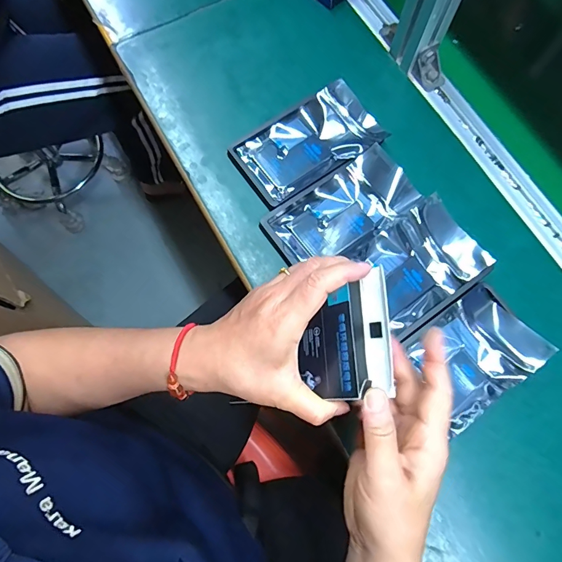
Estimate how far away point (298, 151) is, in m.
0.43
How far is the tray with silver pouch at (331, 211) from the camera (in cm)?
41.2
